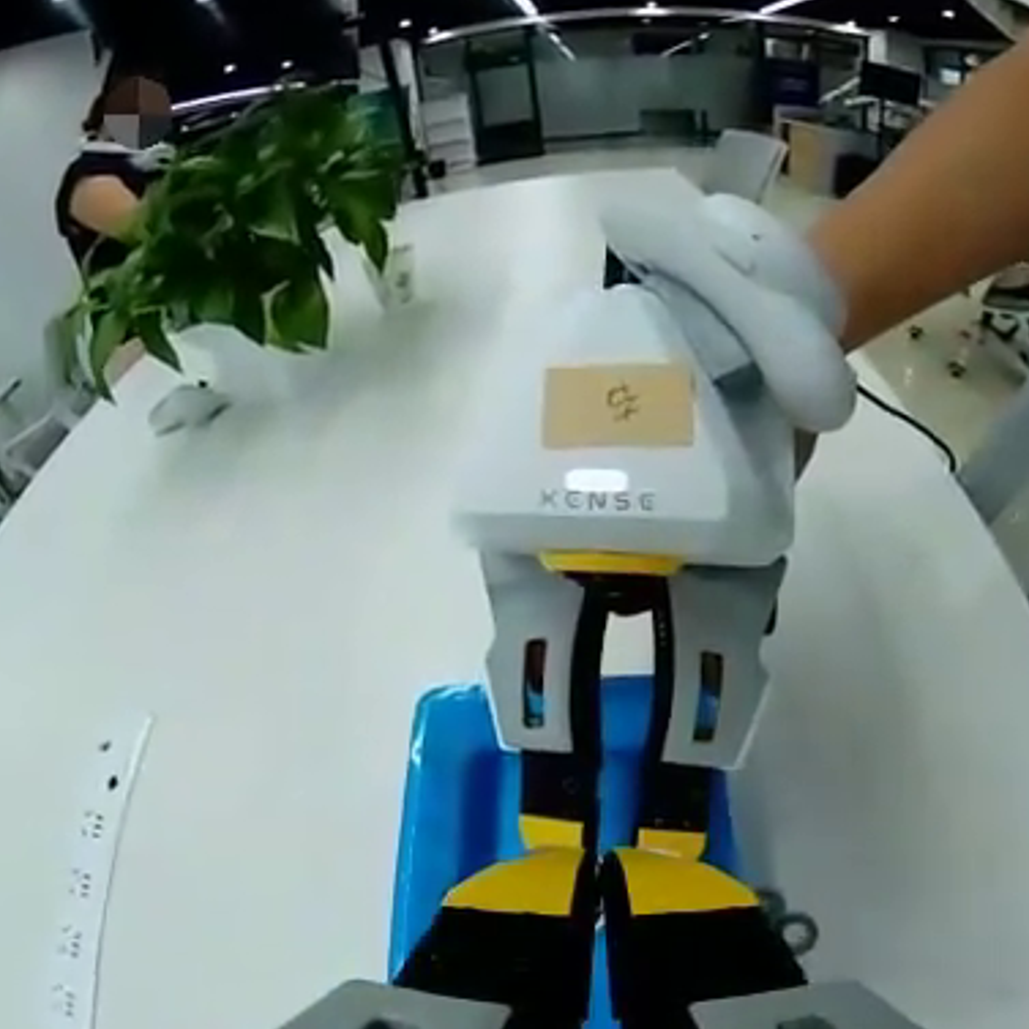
Input: Against the plant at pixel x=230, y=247, is the blue container at pixel x=459, y=798 positioned right or left in this shot?
Output: Right.
Input: Tell me whether the plant is left or right of the tan sticker in the image.
Output: Left.
Input: Picture-wise, does getting the plant to the blue container at pixel x=459, y=798 require moving it down or up?
Output: Down.
Input: Tell me whether the blue container at pixel x=459, y=798 has to head closer to the camera or farther from the camera to reach the tan sticker.
Output: Closer.
